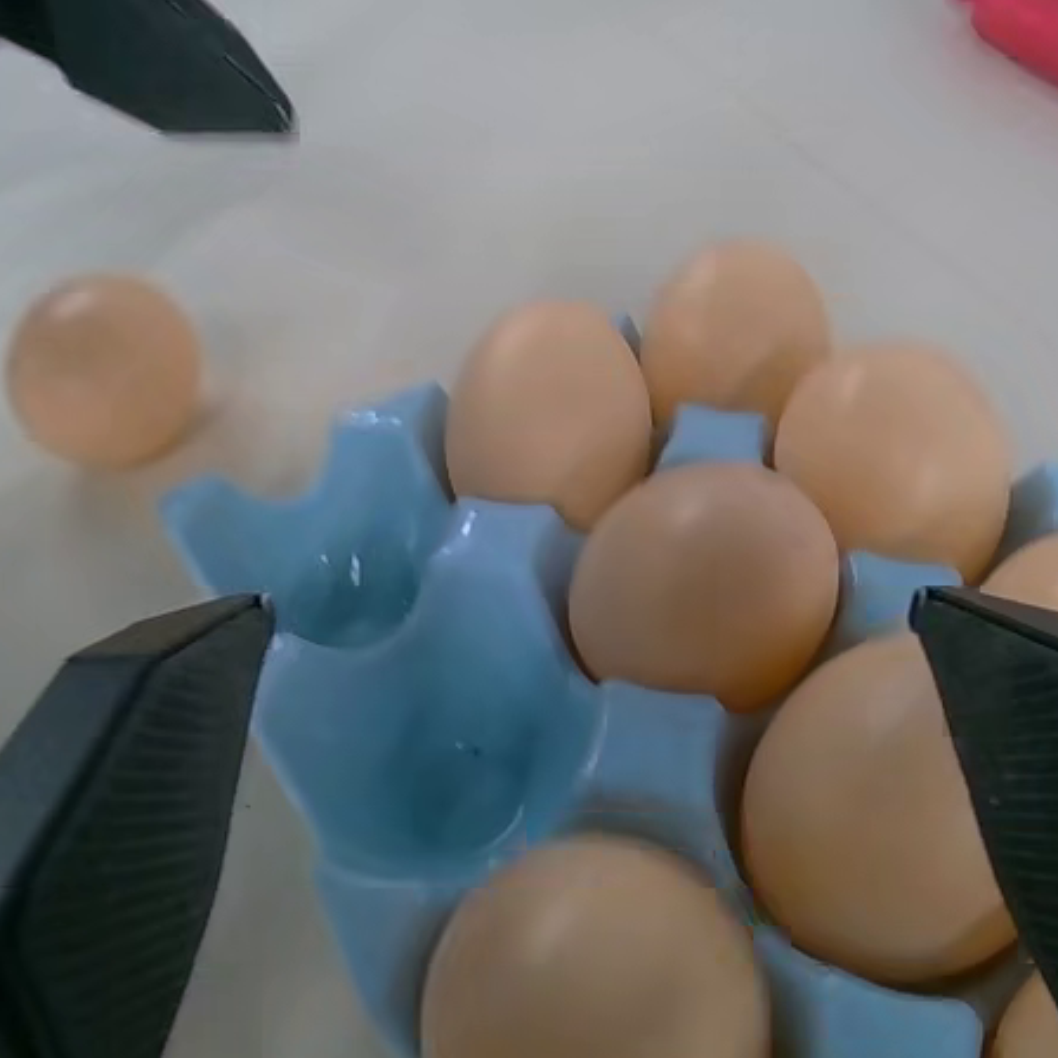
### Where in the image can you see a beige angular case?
There isn't a beige angular case in this view.

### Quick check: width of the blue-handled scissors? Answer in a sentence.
I can't find the blue-handled scissors in this picture.

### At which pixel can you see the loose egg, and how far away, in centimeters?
x=102, y=371, 20.9 cm

